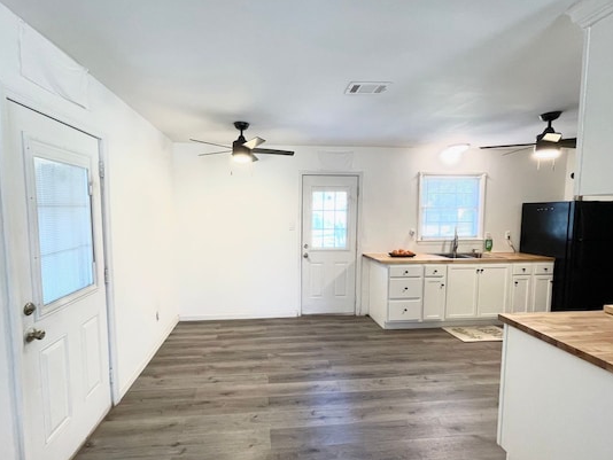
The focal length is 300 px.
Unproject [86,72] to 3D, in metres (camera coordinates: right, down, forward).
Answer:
(-1.46, -1.04, 1.93)

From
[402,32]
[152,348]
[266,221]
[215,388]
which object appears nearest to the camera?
[402,32]

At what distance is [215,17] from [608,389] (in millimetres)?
2374

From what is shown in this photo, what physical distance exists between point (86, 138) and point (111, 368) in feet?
5.76

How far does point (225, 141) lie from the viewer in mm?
3992

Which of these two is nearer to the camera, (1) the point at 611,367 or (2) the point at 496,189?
(1) the point at 611,367

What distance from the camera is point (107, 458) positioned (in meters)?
1.82

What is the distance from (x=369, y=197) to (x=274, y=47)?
10.1ft

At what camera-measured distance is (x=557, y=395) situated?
60.9 inches

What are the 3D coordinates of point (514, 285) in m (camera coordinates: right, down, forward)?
(2.76, 0.74, 4.21)

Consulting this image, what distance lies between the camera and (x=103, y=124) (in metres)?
2.20

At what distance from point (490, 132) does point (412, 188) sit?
119 cm

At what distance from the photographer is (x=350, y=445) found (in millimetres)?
2032

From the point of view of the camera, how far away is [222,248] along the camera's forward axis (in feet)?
14.0

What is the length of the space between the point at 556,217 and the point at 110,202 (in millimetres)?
5167

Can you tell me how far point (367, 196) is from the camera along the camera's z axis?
15.0 feet

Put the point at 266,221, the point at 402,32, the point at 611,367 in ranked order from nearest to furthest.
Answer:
the point at 611,367
the point at 402,32
the point at 266,221

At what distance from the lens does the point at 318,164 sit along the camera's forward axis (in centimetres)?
444

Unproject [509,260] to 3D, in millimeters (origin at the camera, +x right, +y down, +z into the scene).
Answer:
(2653, 410, 4159)

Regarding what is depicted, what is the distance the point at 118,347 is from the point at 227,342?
1.37 meters

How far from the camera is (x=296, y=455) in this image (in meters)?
1.92

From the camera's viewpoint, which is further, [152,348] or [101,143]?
[152,348]
